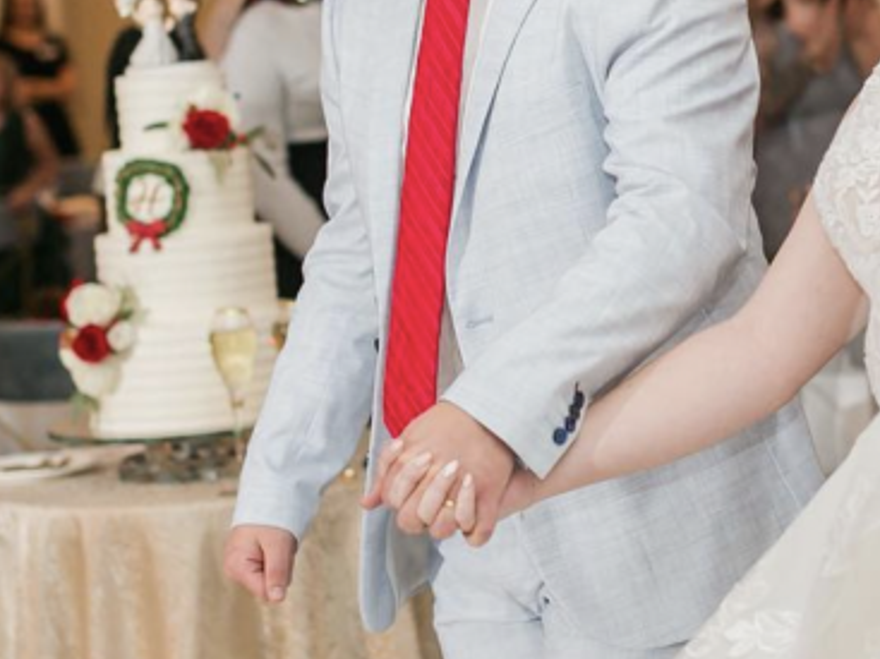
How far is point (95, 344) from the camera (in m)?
4.047
